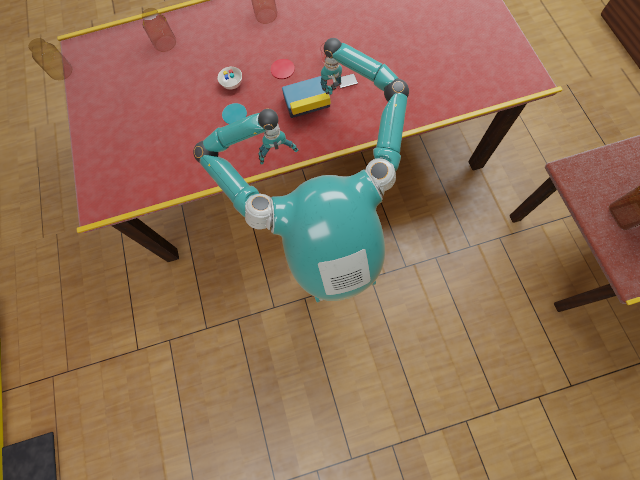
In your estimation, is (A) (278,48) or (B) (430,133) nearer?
(A) (278,48)

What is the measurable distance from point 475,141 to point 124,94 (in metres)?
2.147

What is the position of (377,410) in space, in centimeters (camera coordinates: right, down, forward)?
(31.5, 93.5, 216.2)

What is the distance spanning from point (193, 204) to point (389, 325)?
4.868 ft

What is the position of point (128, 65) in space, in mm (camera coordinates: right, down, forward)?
(-987, -900, 2032)

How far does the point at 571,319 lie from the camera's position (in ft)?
7.427

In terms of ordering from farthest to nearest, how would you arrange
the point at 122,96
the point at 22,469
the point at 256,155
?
the point at 22,469
the point at 122,96
the point at 256,155

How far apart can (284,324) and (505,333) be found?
1.276 meters

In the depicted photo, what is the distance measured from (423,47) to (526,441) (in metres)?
2.106

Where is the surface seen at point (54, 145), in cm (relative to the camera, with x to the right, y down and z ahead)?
(-190.7, -67.9, 283.2)

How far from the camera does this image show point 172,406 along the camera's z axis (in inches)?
87.51

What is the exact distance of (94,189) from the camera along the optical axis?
71.15 inches

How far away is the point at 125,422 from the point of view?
2208 millimetres

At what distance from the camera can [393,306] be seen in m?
2.339

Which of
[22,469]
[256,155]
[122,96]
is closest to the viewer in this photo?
[256,155]

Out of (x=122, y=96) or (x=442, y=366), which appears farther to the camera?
(x=442, y=366)

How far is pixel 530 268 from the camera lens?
2.371 m

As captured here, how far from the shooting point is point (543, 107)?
8.943 ft

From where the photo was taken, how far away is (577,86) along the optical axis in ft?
9.076

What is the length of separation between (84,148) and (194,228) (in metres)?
0.834

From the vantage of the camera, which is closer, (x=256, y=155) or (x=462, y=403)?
(x=256, y=155)

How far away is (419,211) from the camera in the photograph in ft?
8.285

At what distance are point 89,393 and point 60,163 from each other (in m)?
1.594
